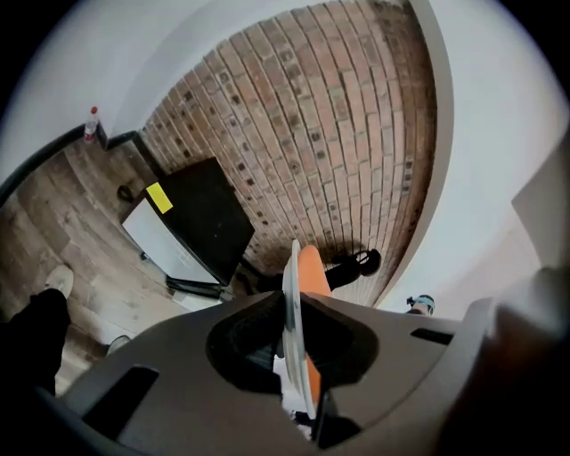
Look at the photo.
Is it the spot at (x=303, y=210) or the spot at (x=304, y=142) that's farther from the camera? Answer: spot at (x=303, y=210)
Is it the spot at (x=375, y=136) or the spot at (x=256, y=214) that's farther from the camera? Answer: spot at (x=256, y=214)
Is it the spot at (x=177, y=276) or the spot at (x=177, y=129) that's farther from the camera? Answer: spot at (x=177, y=276)
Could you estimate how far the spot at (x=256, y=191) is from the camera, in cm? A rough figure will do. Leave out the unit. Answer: 68
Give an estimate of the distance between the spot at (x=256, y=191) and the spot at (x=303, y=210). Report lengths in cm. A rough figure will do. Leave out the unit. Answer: 28
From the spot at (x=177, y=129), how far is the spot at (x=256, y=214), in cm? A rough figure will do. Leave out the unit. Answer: 62
